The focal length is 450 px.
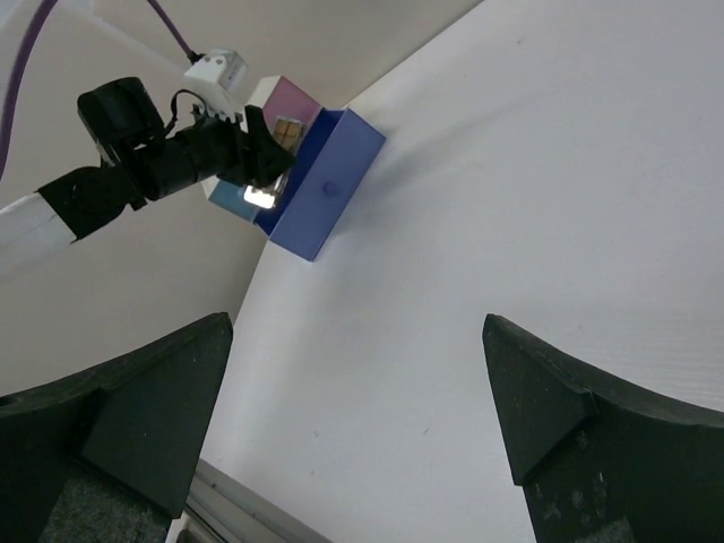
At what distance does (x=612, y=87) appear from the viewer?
1.212 ft

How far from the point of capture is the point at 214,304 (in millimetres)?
879

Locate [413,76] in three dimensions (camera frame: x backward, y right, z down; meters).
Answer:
(-0.701, 0.066, -0.305)

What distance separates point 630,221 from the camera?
12.00 inches

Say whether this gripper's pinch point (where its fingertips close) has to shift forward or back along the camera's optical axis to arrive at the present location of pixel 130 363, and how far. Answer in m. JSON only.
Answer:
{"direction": "back", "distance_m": 0.050}

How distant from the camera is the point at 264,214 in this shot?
0.743m

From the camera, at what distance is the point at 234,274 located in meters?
0.913

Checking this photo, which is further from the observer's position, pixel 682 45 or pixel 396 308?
pixel 396 308

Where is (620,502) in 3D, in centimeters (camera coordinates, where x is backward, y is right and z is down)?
(-6.5, 3.7, 3.5)

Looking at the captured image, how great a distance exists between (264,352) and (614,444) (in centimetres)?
66.1

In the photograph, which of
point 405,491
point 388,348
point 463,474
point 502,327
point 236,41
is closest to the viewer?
point 502,327

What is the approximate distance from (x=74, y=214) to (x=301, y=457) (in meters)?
0.340

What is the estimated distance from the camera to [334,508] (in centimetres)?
41.2

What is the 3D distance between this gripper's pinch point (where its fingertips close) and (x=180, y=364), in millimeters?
56

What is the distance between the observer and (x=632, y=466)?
0.200 ft

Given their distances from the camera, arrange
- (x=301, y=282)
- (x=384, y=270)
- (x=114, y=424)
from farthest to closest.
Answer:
1. (x=301, y=282)
2. (x=384, y=270)
3. (x=114, y=424)

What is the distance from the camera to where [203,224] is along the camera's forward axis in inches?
35.07

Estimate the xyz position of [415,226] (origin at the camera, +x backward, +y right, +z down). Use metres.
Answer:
(-0.508, 0.050, -0.047)

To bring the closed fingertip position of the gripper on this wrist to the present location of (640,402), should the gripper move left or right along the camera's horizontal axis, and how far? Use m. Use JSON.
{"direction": "right", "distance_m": 0.052}

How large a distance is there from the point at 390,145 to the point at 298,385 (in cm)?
36.3

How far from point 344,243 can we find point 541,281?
13.37 inches

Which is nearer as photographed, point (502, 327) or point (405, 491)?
point (502, 327)

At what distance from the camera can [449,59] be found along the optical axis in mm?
626

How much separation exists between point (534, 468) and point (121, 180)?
46.6 cm

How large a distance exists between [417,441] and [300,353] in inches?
10.39

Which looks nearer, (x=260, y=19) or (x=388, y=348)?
(x=388, y=348)

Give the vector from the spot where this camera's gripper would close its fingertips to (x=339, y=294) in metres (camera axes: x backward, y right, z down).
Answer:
(-0.428, -0.036, 0.015)
